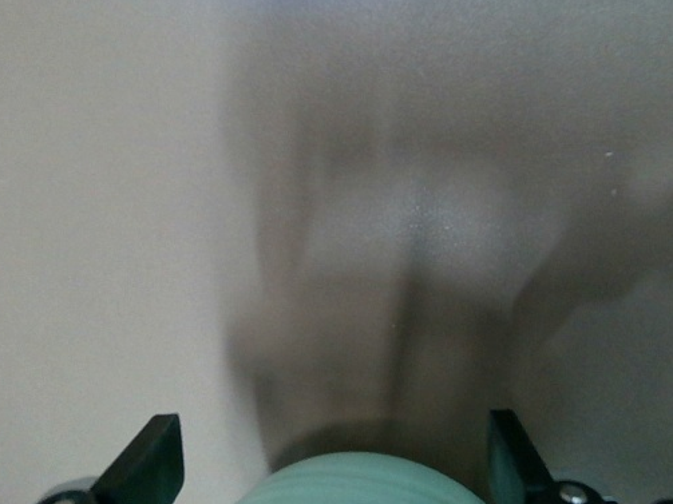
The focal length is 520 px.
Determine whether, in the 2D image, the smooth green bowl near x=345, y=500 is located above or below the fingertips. The smooth green bowl near x=345, y=500 appears below the fingertips in the 2D image.
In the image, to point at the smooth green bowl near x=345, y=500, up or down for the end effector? The gripper should go down.
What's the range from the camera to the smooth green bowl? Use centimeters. That's 14.5 centimeters.
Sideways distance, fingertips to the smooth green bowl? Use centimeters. Roughly 0.3 centimeters right.
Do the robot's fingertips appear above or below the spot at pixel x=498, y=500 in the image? In the image, the robot's fingertips are above the spot at pixel x=498, y=500.
